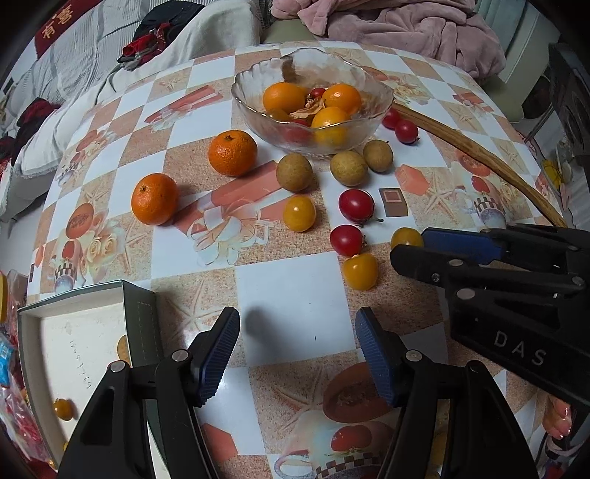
Which way, right or left in the camera's view, would the red tomato at 406,132 move if kicked on the side turned toward the tan round fruit at 294,168?
right
A curtain is raised over the photo from its bottom edge. Which of the tan round fruit at 294,168 or the yellow cherry tomato at 359,270 gets covered first?
the yellow cherry tomato
From the camera's view, the space between the red tomato at 406,132 and the tan round fruit at 294,168 lies on which side of the tan round fruit at 294,168, right or left?
right
If the photo is trimmed a little at a time from the top, which of the tan round fruit at 294,168 or the yellow cherry tomato at 359,270 gets cut off first?
the tan round fruit
